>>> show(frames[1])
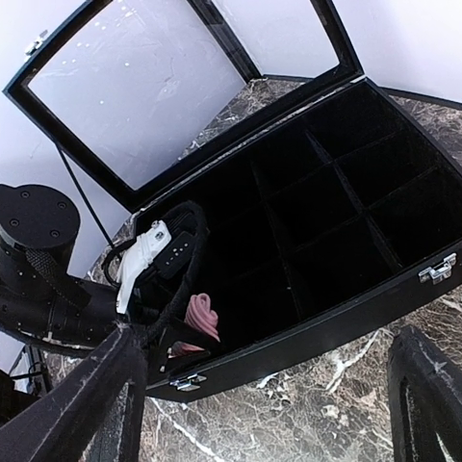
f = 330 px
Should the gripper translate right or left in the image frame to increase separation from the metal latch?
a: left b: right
a
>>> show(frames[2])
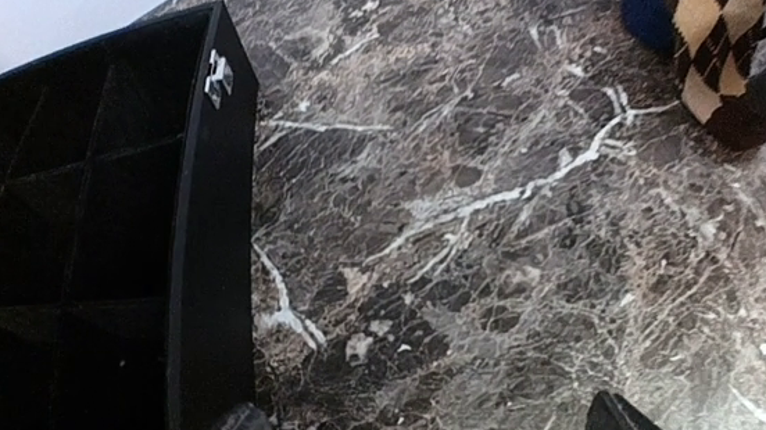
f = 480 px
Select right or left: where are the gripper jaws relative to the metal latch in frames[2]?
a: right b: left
a
